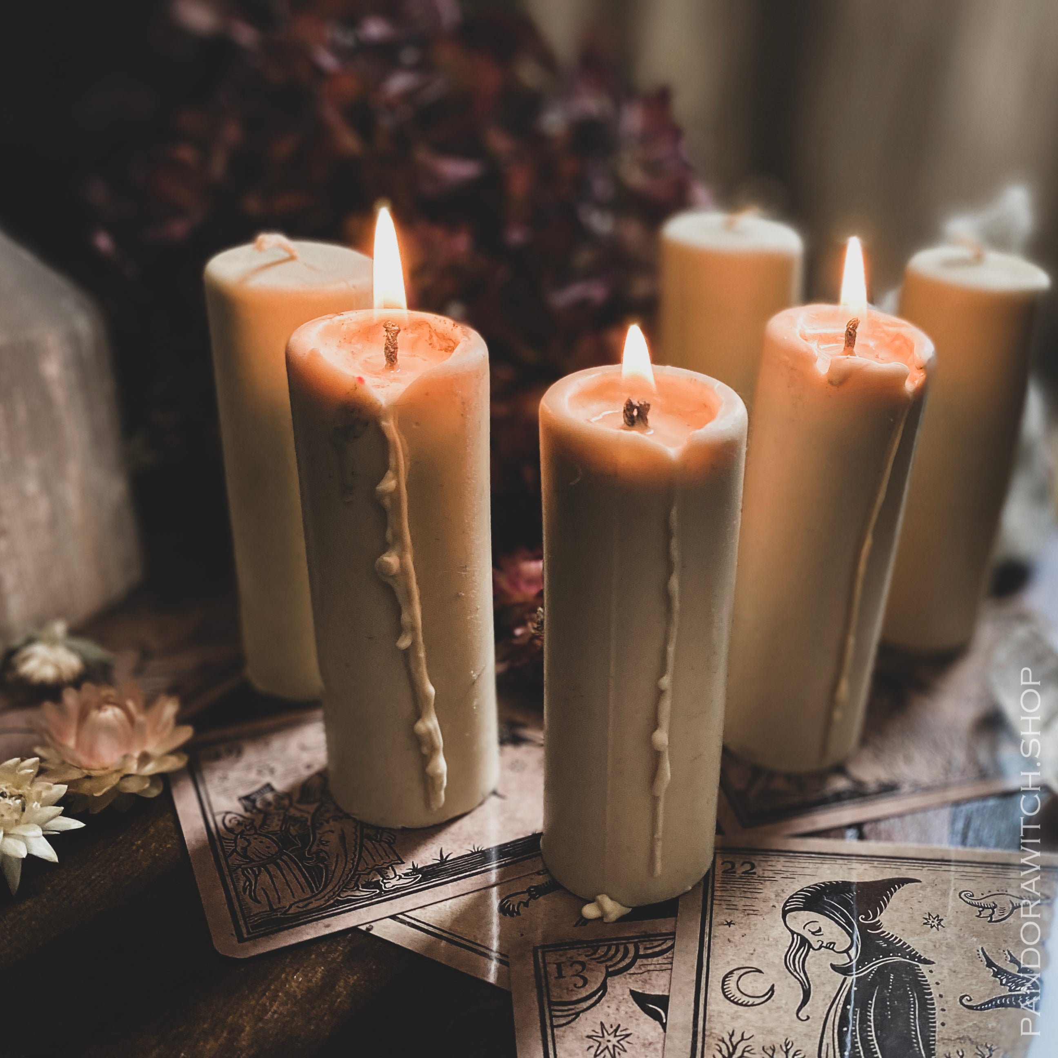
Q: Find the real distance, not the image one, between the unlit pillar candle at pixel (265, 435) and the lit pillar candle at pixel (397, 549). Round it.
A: Approximately 0.06 meters.
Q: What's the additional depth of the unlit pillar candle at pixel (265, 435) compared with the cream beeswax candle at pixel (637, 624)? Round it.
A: 0.05 meters more distance.
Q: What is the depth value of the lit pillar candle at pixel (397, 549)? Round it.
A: I'd estimate 0.30 meters.
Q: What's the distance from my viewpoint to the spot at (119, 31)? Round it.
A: About 0.45 meters.
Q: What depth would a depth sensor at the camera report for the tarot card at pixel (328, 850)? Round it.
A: The tarot card at pixel (328, 850) sits about 0.33 meters away.
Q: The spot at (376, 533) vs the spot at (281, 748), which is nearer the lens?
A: Should be the spot at (376, 533).
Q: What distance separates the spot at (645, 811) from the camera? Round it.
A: Approximately 0.31 meters.
